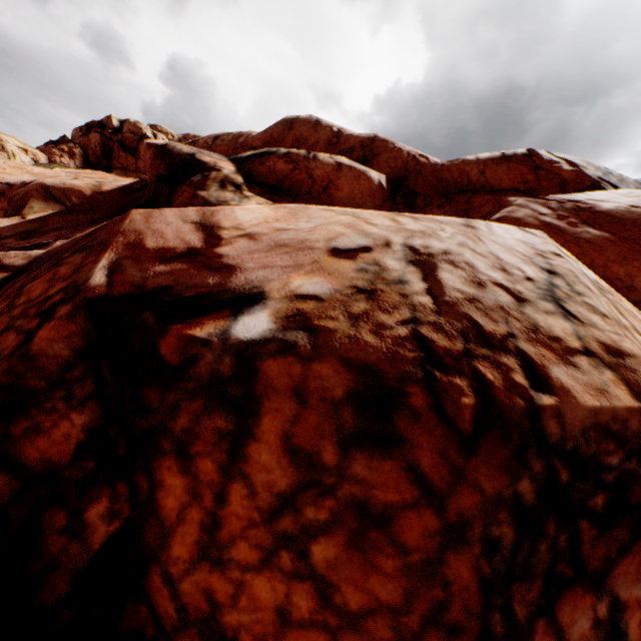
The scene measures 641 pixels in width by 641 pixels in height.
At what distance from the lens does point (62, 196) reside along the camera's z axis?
14.0 metres

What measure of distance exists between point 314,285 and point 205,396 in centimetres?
150

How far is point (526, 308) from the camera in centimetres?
355

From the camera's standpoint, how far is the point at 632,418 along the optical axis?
9.27 feet

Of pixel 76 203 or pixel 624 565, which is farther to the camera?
pixel 76 203

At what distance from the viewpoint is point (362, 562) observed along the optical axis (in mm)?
2318

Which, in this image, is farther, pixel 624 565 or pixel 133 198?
pixel 133 198

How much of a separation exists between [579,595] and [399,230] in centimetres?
410

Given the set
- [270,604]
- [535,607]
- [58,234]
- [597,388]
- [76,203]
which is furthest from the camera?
[76,203]

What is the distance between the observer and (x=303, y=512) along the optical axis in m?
2.48

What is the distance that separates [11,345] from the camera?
3.06 metres

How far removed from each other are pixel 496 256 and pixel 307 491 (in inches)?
149

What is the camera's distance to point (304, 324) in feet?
9.37

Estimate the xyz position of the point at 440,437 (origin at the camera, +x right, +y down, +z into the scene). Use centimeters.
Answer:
(84, 82, 225)

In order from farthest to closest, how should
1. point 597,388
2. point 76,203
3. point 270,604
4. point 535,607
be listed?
point 76,203
point 597,388
point 270,604
point 535,607

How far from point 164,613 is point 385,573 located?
7.43 ft

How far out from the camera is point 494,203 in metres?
13.5

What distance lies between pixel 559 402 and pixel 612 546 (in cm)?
118

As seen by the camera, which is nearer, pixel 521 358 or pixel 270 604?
pixel 270 604

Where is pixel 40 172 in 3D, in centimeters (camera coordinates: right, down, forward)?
(-1587, -838, 1817)

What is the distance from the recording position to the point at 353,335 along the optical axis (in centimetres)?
276

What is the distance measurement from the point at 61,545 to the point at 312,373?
9.21 feet

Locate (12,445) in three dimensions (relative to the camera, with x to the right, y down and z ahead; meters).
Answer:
(-2.78, 1.13, 2.89)
